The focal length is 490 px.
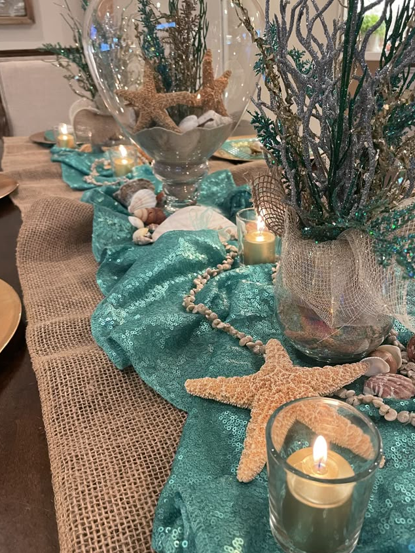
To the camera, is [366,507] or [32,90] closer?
[366,507]

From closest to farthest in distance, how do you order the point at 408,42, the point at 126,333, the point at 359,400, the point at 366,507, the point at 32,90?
the point at 366,507
the point at 408,42
the point at 359,400
the point at 126,333
the point at 32,90

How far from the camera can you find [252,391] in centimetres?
48

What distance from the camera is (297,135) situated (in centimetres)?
49

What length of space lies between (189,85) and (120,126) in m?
0.17

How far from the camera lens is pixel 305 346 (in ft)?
1.81

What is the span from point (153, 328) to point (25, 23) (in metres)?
2.98

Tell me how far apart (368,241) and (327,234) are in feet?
0.15

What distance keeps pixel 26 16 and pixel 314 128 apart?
9.05 ft

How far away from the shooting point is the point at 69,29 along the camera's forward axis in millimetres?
3012

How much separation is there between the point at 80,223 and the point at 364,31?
627 mm

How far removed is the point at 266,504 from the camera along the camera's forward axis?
392 millimetres

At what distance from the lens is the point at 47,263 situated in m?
0.85

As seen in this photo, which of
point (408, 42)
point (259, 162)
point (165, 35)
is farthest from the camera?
point (259, 162)

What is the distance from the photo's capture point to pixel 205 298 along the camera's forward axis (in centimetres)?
68

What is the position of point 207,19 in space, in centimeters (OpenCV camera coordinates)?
(0, -48, 92)

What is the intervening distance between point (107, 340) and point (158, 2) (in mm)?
655

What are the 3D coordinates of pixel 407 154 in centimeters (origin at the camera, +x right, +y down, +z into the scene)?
(19, -12, 47)

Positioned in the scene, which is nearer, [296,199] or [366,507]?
[366,507]

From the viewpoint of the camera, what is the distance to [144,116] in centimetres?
90

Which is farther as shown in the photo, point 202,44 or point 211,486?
point 202,44

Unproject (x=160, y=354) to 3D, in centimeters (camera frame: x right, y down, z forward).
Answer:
(-6, 9, 59)

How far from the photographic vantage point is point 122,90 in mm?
921
